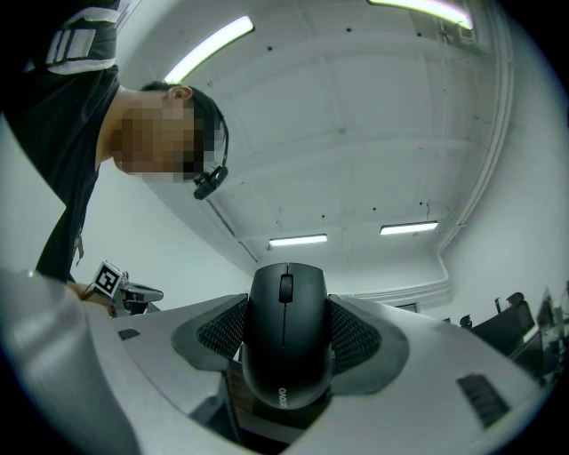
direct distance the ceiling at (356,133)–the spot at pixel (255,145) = 1.60 meters
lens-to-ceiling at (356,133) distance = 1.63 meters
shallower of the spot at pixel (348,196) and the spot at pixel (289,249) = The spot at pixel (348,196)
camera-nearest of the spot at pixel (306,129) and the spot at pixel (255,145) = The spot at pixel (306,129)
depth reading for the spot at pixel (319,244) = 3.53 meters
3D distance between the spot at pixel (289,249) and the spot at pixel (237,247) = 1.49 meters
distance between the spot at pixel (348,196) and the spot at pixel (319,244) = 1.55 meters
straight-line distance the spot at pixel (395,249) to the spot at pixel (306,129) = 3.54 meters
